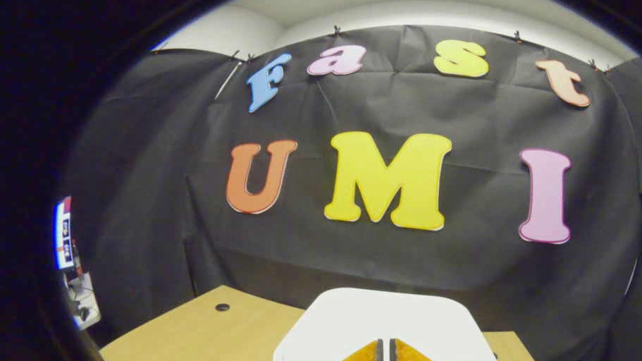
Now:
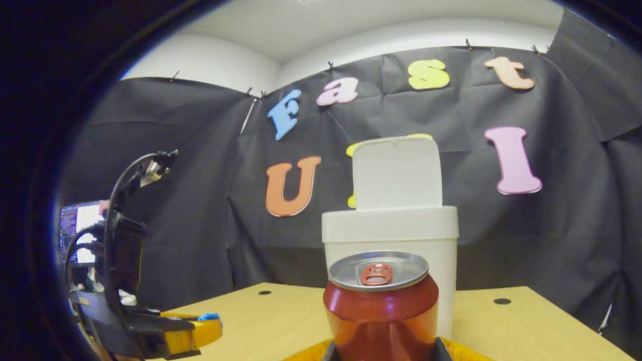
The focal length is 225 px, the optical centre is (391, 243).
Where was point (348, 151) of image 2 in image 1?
[335, 140]
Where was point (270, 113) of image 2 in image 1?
[251, 79]
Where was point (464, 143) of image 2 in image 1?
[490, 159]
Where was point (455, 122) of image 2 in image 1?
[484, 127]
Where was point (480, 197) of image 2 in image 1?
[495, 238]
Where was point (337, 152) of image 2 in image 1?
[319, 139]
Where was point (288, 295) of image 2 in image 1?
[247, 314]
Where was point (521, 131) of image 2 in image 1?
[565, 161]
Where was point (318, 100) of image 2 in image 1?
[310, 68]
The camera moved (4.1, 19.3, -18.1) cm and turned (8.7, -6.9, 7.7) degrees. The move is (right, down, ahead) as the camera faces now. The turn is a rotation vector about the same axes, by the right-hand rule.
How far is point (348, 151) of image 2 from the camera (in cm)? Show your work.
Same point in image 1: (335, 140)
Lens distortion: too large to triangulate
Depth ≈ 85.1 cm
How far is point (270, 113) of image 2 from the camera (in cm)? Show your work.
Same point in image 1: (251, 79)
Lens distortion: too large to triangulate
Depth ≈ 97.1 cm
